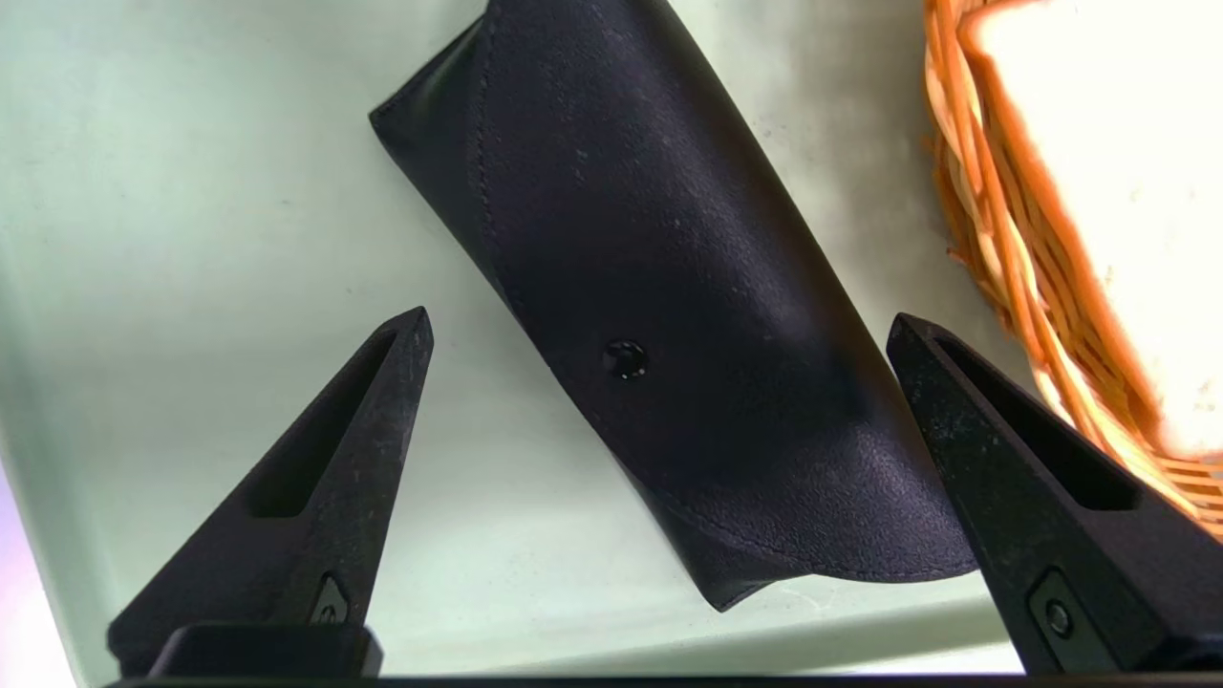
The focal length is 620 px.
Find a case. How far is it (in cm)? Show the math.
Location: (668, 315)
Edge pixels: (572, 398), (809, 230)
Apparent span = √((809 - 572)² + (398 - 230)²) = 291 px
Physical span ≈ 6.5 cm
Depth = focal length · physical span / apparent span = 620 · 6.5 / 291 = 13.8 cm
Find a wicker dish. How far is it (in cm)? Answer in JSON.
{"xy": [1004, 239], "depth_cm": 11.5}
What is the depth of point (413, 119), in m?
0.148
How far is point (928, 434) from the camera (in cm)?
10.7
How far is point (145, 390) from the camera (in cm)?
17.1
